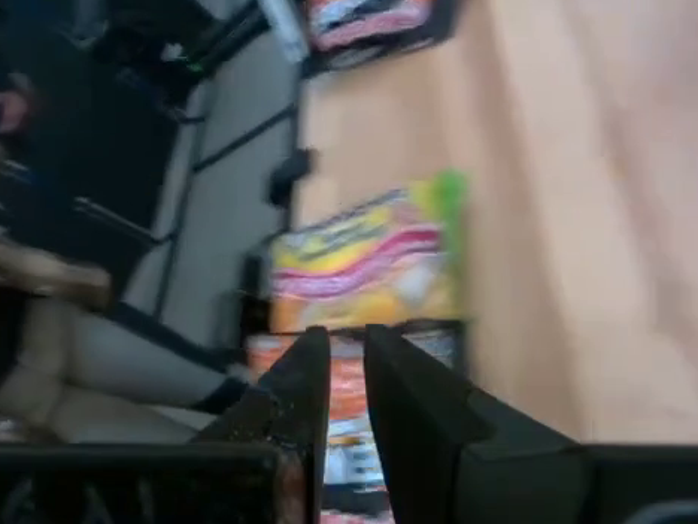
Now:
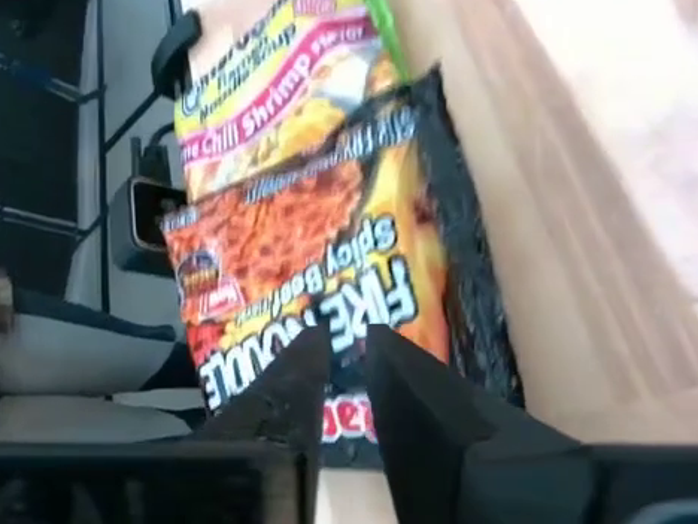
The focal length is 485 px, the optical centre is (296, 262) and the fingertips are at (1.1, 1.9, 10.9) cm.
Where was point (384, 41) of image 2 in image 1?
[449, 259]
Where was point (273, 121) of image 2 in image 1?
[354, 290]
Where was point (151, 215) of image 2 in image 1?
[243, 326]
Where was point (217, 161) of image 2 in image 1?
[304, 302]
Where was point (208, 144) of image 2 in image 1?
[301, 285]
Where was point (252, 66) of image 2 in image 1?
[349, 240]
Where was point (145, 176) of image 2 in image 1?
[246, 285]
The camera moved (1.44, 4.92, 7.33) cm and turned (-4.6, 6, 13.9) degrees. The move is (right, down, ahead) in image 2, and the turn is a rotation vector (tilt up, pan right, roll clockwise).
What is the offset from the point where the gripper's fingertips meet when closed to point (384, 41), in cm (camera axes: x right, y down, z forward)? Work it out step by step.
Match in image 1: (449, 259)
Lens distortion: small
Corrected for the turn = (449, 259) rotated by (4.6, -6, -13.9) degrees = (386, 191)
Parallax in y = 191 - 41 = 150 px
Pixels from centre = 191 - 262 = -71 px
Depth = (focal length * move down - pixels from centre * move ahead) / parallax = (485 * 4.92 - (-71) * 7.33) / 150 = (2386.2 - (-520.43)) / 150 = 2906.63 / 150 = 19.4 cm
Right of the camera = (x - centre x) * depth / focal length = (384 - 296) * 19.4 / 485 = 3.5 cm
Down from the camera = (y - centre y) * depth / focal length = (41 - 262) * 19.4 / 485 = -8.8 cm
From the fingertips = (right, down, depth) - fingertips = (3.5, -8.8, 19.4) - (1.1, 1.9, 10.9) = (2.4, -10.7, 8.5) cm
Is that point where the fingertips would close? no
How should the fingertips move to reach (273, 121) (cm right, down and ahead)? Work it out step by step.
Match in image 1: (354, 290)
Lens distortion: small
Corrected for the turn = (354, 290) rotated by (4.6, -6, -13.9) degrees = (304, 243)
Parallax in y = 243 - 121 = 122 px
Pixels from centre = 243 - 262 = -19 px
Depth = (focal length * move down - pixels from centre * move ahead) / parallax = (485 * 4.92 - (-19) * 7.33) / 122 = (2386.2 - (-139.27)) / 122 = 2525.47 / 122 = 20.7 cm
Right of the camera = (x - centre x) * depth / focal length = (273 - 296) * 20.7 / 485 = -1.0 cm
Down from the camera = (y - centre y) * depth / focal length = (121 - 262) * 20.7 / 485 = -6.0 cm
From the fingertips = (right, down, depth) - fingertips = (-1.0, -6.0, 20.7) - (1.1, 1.9, 10.9) = (-2.1, -7.9, 9.8) cm
Is that point where the fingertips would close? no
